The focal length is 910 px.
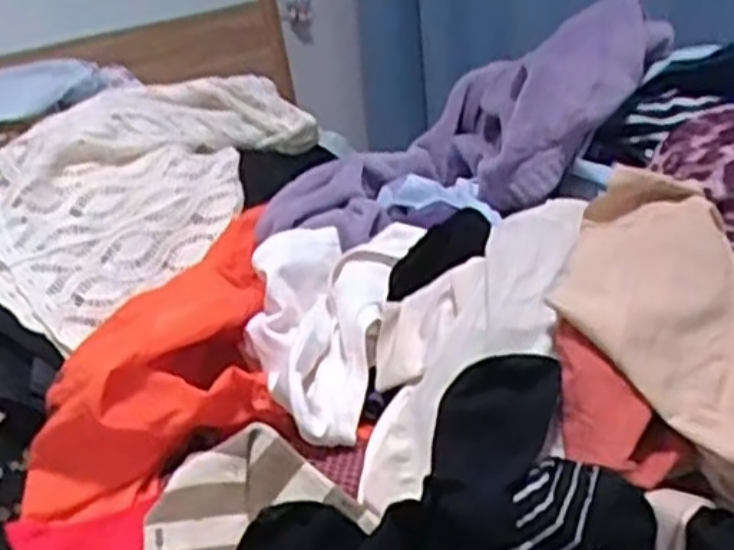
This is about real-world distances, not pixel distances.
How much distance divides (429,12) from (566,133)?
1.383m

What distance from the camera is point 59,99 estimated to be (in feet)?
4.294

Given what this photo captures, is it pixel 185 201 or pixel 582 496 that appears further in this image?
pixel 185 201

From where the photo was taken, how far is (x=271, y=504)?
0.573 m

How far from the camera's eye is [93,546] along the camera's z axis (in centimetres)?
62.7

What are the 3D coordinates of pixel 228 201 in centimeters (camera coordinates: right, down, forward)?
(-13.3, -7.1, 87.3)

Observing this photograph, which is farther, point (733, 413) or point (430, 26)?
point (430, 26)

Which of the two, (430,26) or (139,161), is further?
(430,26)

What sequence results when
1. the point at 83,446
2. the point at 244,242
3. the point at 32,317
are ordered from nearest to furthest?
1. the point at 83,446
2. the point at 32,317
3. the point at 244,242

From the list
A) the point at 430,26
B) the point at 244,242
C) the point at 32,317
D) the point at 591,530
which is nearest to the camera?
the point at 591,530

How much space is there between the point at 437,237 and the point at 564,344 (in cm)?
16.2

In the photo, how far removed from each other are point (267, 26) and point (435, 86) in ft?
1.493

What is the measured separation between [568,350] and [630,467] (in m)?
0.080

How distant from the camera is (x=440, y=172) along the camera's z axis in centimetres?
94.8

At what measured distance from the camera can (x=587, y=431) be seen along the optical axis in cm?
54.5

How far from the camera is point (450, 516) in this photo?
1.720 ft

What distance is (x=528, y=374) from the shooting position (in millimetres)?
575

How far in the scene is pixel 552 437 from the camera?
0.562m

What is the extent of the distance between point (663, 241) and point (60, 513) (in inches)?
18.13

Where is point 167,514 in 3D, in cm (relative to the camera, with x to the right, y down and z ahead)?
(-13.0, 15.6, 59.1)

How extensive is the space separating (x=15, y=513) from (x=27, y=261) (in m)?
0.213

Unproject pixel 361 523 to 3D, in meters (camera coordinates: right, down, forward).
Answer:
(-0.003, 0.155, 0.569)

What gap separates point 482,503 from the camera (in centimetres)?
52.3
